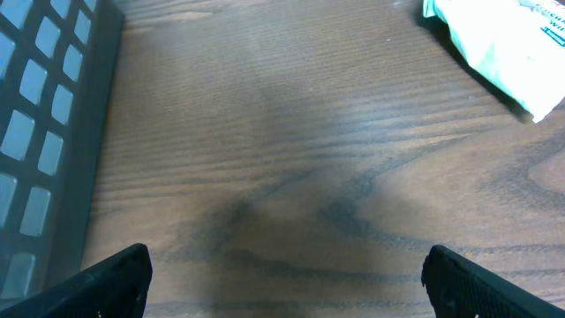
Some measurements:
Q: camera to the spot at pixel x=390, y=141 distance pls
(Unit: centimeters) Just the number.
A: 19.8
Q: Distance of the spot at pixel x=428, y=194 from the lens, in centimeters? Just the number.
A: 18.0
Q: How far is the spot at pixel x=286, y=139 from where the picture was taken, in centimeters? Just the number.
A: 21.1
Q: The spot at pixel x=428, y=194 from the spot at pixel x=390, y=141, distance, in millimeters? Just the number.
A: 43
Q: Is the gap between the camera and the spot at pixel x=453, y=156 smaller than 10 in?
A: Yes
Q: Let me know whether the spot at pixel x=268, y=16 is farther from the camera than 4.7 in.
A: Yes
